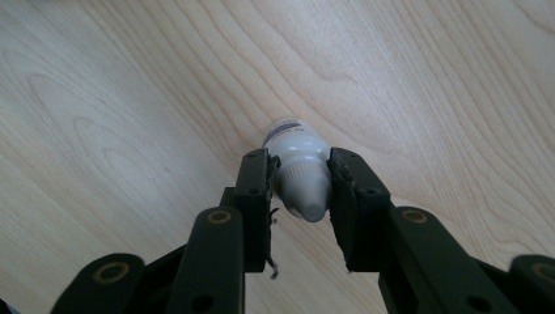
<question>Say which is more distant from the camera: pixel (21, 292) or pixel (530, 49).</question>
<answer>Pixel (21, 292)</answer>
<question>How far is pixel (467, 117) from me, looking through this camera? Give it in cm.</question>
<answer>15.5 cm</answer>
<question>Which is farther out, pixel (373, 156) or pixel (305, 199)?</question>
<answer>Pixel (373, 156)</answer>
